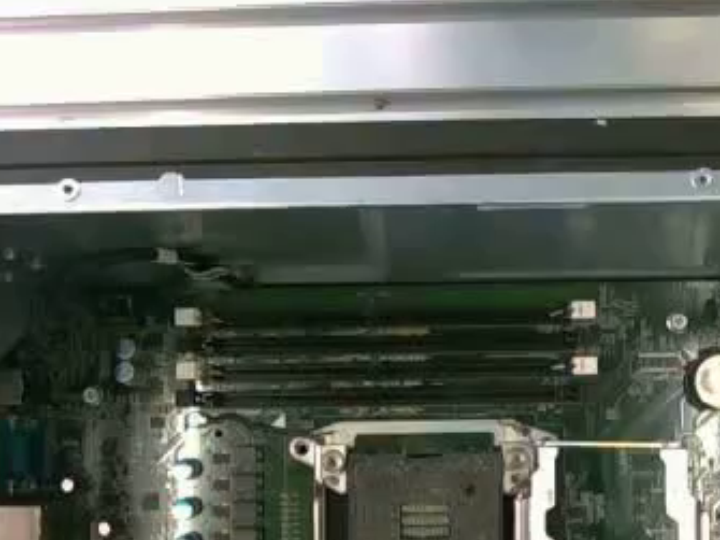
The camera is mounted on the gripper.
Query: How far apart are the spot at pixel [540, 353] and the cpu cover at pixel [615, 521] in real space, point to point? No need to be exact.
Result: 0.07 meters
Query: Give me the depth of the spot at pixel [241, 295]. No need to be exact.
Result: 0.34 meters
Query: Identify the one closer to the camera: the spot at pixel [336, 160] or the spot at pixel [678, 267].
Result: The spot at pixel [336, 160]
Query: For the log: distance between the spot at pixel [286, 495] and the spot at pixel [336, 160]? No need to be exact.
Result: 0.17 meters
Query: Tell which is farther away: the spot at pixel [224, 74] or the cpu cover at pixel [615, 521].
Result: The spot at pixel [224, 74]
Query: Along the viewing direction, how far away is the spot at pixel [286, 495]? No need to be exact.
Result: 0.32 meters
